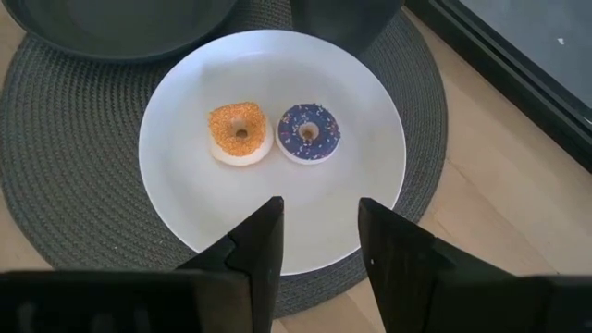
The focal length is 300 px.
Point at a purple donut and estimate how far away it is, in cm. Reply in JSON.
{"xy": [310, 131], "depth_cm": 23.1}
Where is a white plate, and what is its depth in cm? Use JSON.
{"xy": [186, 186], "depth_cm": 22.0}
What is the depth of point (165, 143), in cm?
22.5
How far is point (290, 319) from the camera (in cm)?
20.2
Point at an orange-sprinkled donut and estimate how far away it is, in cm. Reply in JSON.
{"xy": [239, 131], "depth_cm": 21.8}
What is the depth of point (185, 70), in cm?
23.7
